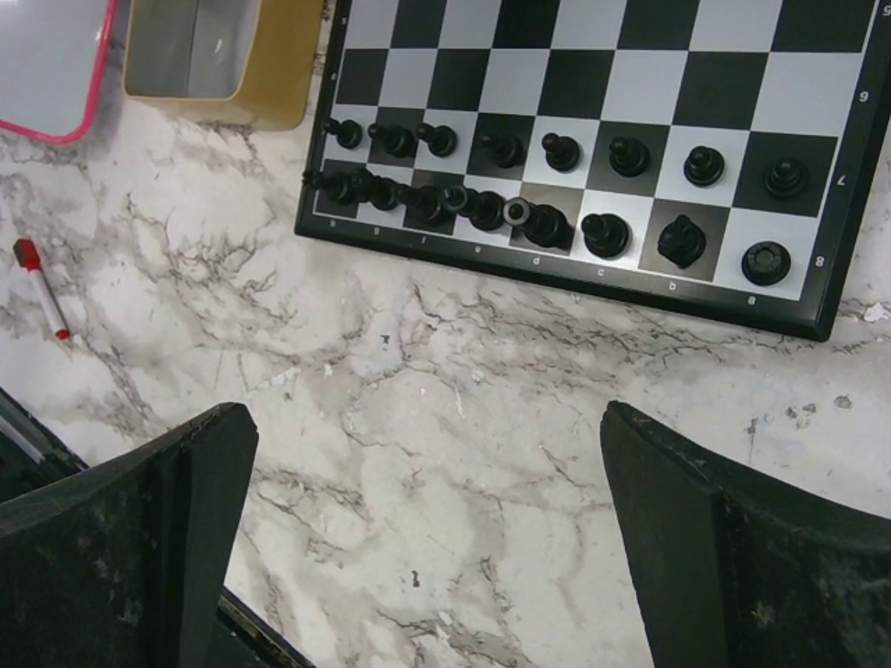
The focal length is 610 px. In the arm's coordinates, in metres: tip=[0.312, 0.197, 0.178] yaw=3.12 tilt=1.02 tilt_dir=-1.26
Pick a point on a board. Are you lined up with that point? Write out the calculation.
Board: pixel (760, 80)
Spot straight below the gripper: (599, 394)
Offset right in the image: about 0.076 m
Offset up in the image: about 0.129 m
Image right, in the arm's axes = (cos(yaw), sin(yaw)) = (cos(3.12), sin(3.12)) = (-1.000, 0.022)
Image up, in the arm's axes = (-sin(yaw), cos(yaw)) = (-0.022, -1.000)
Move = offset right * image right + offset up * image up = 0.076 * (-1.000, 0.022) + 0.129 * (-0.022, -1.000) = (-0.079, -0.127) m
Goal = tip + move = (0.312, 0.197) + (-0.079, -0.127) = (0.233, 0.070) m
Distance to move = sqrt((-0.079)^2 + (-0.127)^2) = 0.150 m
Lined up (within 0.02 m)? 0.150 >= 0.02, so no
